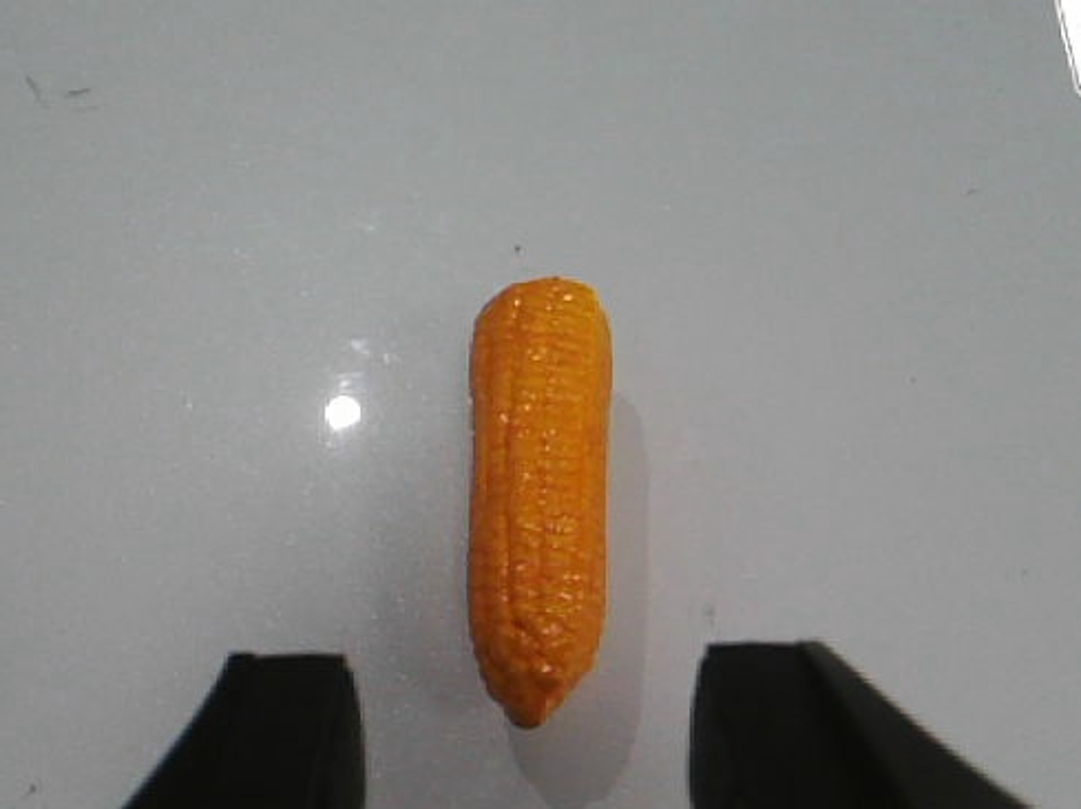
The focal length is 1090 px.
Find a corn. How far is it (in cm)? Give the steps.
Pixel: (542, 359)
Edge pixels: (537, 724), (542, 279)
Size in the image = √((542 - 537)² + (724 - 279)²) = 445 px
Physical size ≈ 13.2 cm
Depth = focal length · physical size / size in the image = 1090 · 13.2 / 445 = 32.3 cm
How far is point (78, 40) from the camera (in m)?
0.463
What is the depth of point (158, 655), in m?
0.327
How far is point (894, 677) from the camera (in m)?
0.310
